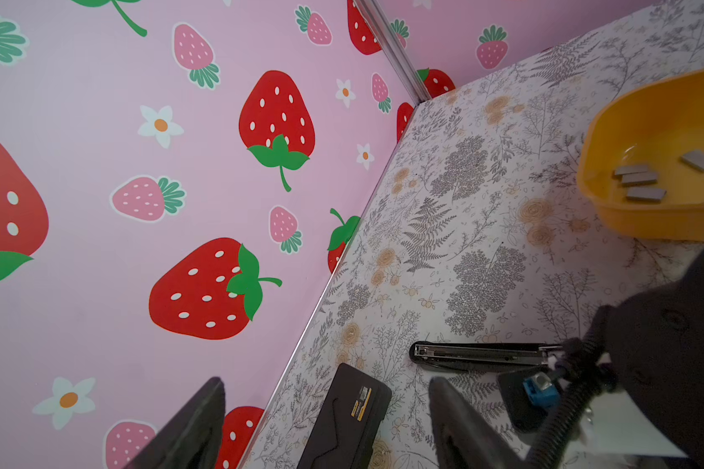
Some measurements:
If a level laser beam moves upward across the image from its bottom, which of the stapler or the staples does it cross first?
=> The stapler
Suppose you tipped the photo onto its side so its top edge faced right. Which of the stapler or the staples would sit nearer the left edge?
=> The stapler
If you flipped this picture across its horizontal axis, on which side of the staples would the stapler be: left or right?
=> Left
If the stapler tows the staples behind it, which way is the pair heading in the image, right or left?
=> Left
